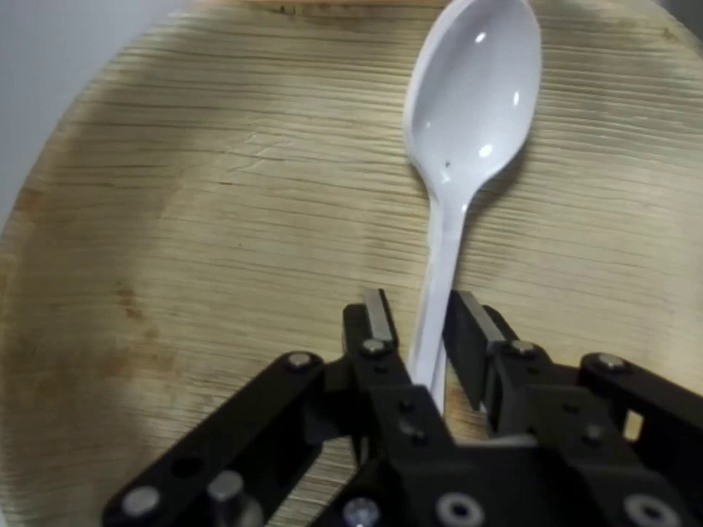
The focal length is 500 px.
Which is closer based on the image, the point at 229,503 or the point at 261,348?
the point at 229,503

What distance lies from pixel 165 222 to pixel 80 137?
0.036 metres

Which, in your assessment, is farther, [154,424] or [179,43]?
[154,424]

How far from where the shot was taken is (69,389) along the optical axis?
146 millimetres

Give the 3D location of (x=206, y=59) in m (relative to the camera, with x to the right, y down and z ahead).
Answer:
(-0.041, -0.058, 0.141)

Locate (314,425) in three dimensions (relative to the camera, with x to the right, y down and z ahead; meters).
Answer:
(-0.009, 0.038, 0.116)

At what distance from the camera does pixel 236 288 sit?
0.539 feet

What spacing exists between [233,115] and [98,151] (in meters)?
0.041

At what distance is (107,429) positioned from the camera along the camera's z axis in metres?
0.155

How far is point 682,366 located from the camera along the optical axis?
0.577 feet

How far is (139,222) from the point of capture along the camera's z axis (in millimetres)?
151

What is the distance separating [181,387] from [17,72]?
0.433 feet

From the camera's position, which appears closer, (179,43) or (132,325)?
(179,43)

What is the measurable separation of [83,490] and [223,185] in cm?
10.3

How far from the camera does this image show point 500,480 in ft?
0.279

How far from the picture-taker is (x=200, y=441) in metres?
0.090

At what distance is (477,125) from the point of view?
0.521 ft
